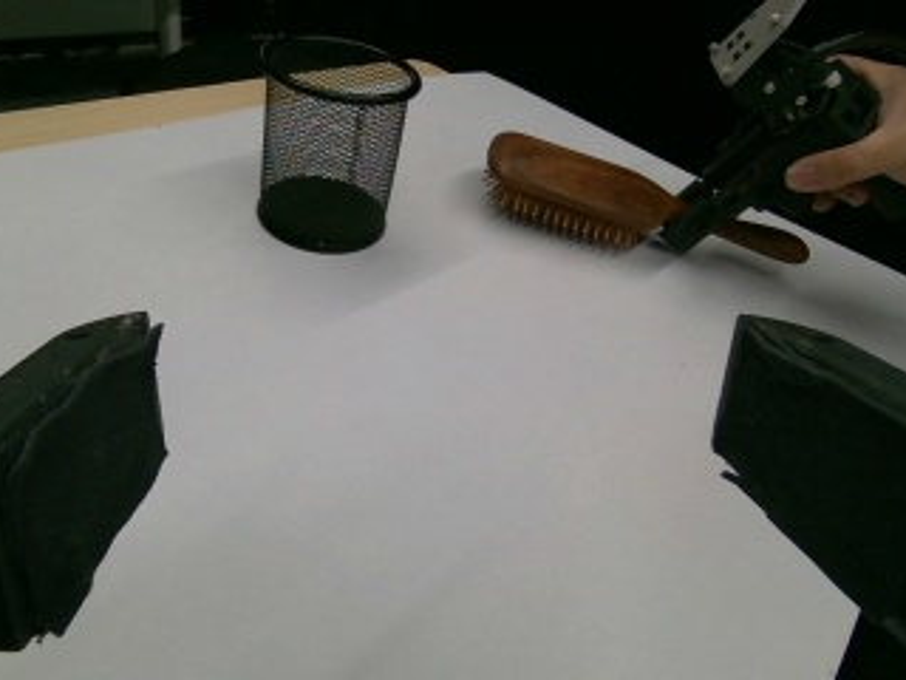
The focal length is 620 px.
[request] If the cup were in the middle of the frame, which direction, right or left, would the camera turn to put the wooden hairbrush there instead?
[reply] right
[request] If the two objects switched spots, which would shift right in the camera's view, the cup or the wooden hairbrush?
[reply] the cup
